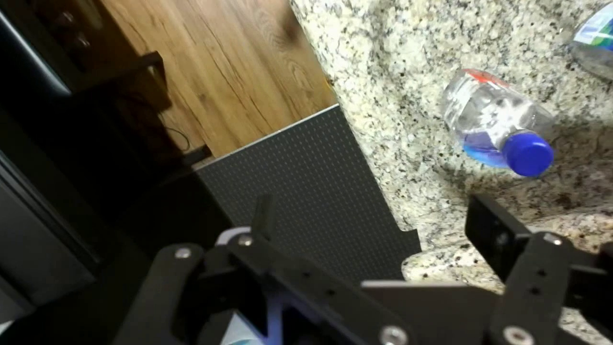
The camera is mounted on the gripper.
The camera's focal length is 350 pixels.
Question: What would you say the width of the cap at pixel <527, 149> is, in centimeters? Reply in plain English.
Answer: roughly 3.5 cm

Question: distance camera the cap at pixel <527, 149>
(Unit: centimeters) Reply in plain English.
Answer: Roughly 26.3 cm from the viewpoint.

